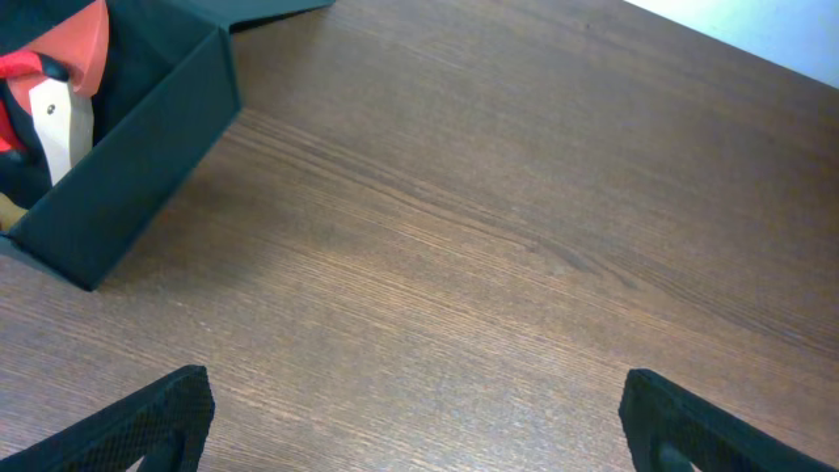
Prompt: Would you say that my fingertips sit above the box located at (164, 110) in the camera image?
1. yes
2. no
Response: 2

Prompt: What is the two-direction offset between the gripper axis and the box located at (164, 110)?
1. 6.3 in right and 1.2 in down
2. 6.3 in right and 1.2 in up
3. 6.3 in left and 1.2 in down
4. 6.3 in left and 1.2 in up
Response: 4

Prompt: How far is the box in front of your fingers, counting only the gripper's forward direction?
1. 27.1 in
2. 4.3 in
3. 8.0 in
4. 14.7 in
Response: 3

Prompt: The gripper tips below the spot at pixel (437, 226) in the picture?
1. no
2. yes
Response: 2

